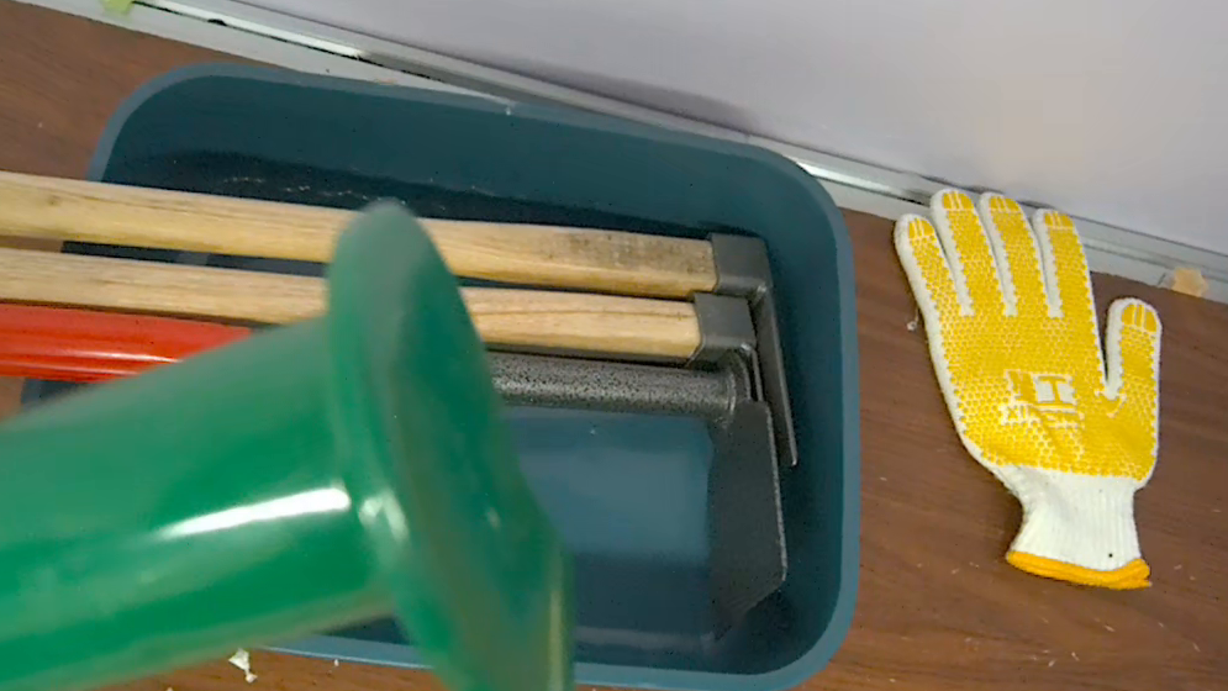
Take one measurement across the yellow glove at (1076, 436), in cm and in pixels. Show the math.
Actual span ≈ 21.4 cm
Opposite edges: (1000, 197), (1124, 587)
Span in pixels = √((1124 − 1000)² + (587 − 197)²) = 409 px
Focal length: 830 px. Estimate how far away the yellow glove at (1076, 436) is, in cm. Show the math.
Depth = focal length × actual span ÷ span in pixels = 830 × 21.4 ÷ 409 = 43.4 cm
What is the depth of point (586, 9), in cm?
43.4
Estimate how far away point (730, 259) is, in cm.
42.3
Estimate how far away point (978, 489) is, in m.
0.444
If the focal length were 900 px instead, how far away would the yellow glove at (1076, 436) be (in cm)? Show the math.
Depth = focal length × actual span ÷ span in pixels = 900 × 21.4 ÷ 409 = 47.1 cm
